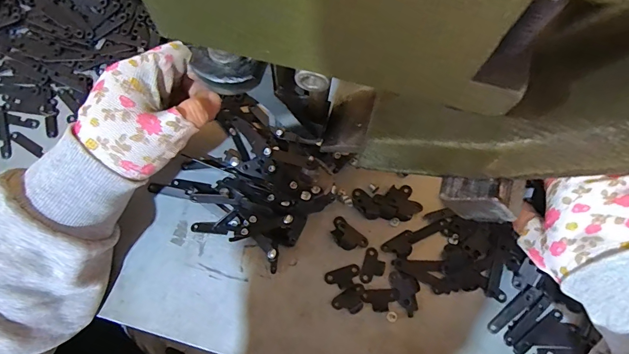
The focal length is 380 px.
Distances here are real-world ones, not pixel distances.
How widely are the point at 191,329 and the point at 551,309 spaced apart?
0.936ft

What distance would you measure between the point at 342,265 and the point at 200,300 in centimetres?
11.9

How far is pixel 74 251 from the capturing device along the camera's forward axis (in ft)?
0.793

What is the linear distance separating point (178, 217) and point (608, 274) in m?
0.299

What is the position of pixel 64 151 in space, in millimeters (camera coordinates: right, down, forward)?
(-158, -16, 233)

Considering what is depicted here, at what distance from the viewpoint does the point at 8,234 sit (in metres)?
0.232

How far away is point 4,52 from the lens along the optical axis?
352 millimetres

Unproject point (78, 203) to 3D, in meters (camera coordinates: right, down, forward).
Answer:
(-0.153, 0.017, 0.239)

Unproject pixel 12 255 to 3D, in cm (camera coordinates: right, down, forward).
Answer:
(-19.6, 5.1, 23.5)

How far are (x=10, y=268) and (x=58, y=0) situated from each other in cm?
26.8

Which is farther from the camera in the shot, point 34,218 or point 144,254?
point 144,254

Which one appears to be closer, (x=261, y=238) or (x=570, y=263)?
(x=570, y=263)

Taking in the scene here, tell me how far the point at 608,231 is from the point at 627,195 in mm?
29

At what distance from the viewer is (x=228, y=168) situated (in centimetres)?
32.9

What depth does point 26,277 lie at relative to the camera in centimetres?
23.8

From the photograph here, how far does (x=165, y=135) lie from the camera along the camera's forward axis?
0.807 ft

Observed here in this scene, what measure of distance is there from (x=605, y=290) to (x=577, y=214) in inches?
1.89

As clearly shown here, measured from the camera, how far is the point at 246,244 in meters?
0.314

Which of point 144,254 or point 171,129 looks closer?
point 171,129

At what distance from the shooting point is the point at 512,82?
0.301 ft

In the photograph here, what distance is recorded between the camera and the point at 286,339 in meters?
0.293
